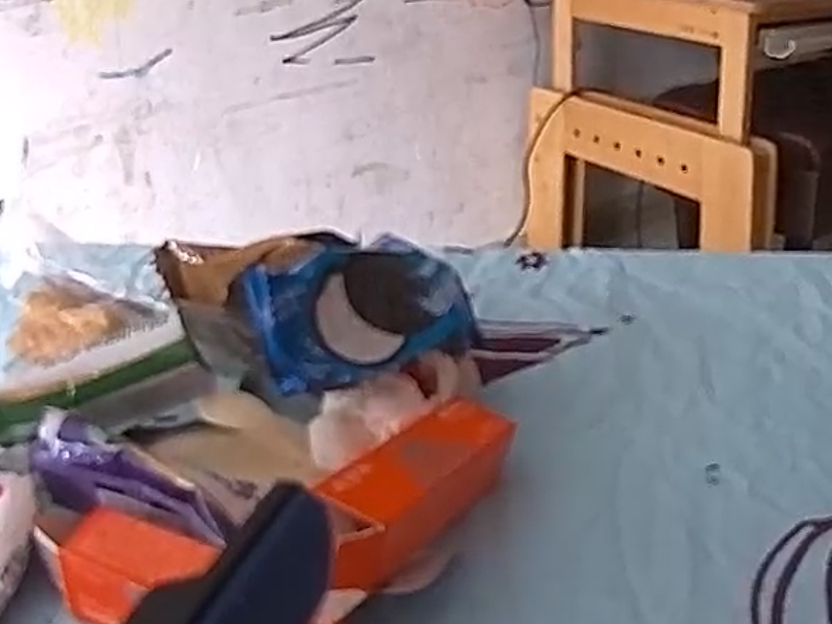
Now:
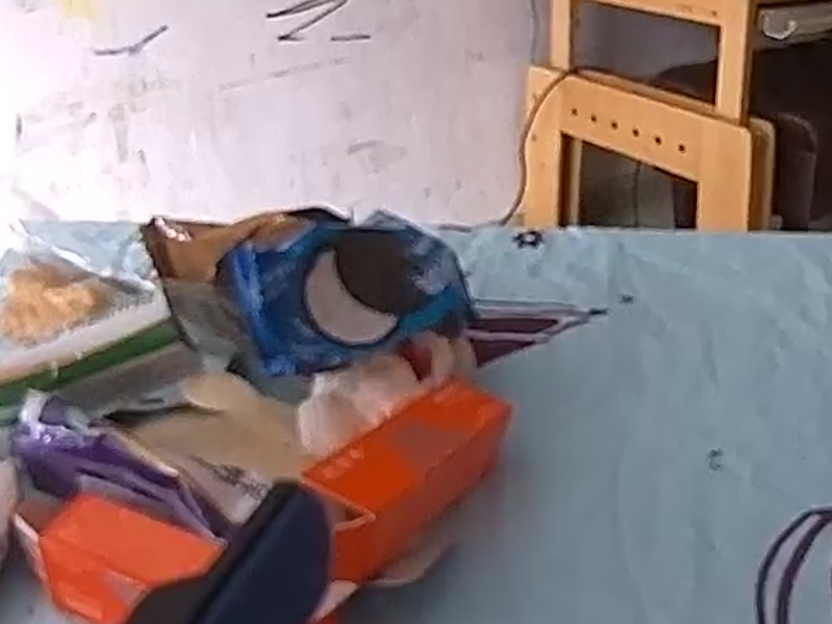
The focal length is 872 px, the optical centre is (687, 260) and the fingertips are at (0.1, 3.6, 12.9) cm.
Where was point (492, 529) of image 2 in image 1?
[496, 540]
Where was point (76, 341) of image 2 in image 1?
[93, 361]
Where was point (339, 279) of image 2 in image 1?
[348, 301]
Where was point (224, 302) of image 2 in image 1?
[236, 323]
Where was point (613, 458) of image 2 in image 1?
[612, 471]
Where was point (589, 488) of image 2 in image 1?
[588, 499]
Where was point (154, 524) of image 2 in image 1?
[169, 536]
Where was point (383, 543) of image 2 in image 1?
[391, 553]
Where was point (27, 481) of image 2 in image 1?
[46, 495]
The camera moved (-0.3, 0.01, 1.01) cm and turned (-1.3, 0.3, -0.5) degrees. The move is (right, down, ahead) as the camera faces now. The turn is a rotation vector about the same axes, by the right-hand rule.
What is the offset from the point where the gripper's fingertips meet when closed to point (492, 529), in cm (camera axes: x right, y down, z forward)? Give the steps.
In image 1: (496, 540)
Lens distortion: too large to triangulate
Depth: about 24.9 cm
Right of the camera: about -5.9 cm
Down from the camera: about 8.1 cm
From the fingertips = (right, down, depth) - fingertips = (-5.9, 8.1, 24.9) - (0.1, 3.6, 12.9) = (-6.0, 4.5, 12.0) cm
Would the fingertips close on that exact spot? no
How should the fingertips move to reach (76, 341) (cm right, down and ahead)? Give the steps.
In image 1: (93, 361)
Lens distortion: too large to triangulate
Depth: about 22.6 cm
Right of the camera: about -19.4 cm
Down from the camera: about 2.6 cm
From the fingertips = (right, down, depth) - fingertips = (-19.4, 2.6, 22.6) - (0.1, 3.6, 12.9) = (-19.5, -1.0, 9.7) cm
Would the fingertips close on that exact spot? no
